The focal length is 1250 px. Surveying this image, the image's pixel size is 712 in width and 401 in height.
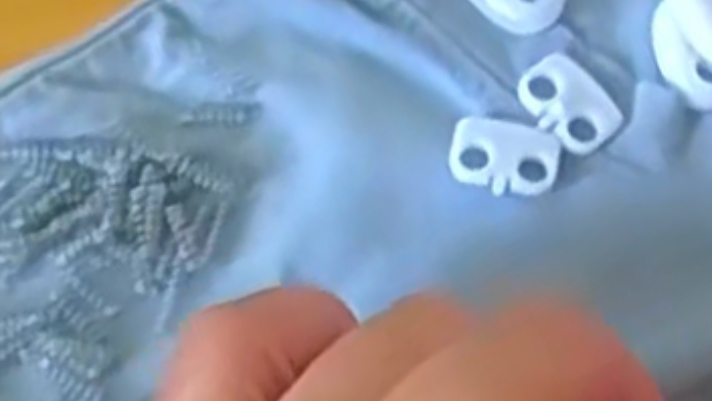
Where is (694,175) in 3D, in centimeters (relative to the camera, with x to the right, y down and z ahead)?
(5.8, -0.4, 21.3)

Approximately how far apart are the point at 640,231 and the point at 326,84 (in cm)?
6.0

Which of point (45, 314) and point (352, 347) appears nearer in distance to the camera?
point (352, 347)

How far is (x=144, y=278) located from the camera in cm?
21.4

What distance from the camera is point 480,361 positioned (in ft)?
0.521

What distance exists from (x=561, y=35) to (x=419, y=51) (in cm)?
2.6

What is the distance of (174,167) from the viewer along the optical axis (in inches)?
8.48

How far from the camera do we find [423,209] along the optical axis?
0.702ft

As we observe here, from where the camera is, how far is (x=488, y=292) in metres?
0.211

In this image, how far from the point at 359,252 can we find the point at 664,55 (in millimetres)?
64

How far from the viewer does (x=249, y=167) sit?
0.219m

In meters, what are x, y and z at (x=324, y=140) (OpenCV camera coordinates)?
(-0.005, -0.010, 0.217)

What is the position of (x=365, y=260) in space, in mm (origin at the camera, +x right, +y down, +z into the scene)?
(2, 10, 214)

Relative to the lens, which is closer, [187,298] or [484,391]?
[484,391]

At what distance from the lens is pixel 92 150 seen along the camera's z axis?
220 millimetres

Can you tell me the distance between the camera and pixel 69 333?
0.213m

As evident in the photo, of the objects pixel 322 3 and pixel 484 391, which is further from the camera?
pixel 322 3

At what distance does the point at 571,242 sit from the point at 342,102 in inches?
1.81

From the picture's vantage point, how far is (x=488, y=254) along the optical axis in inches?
8.35

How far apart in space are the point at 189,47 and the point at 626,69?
7.7cm
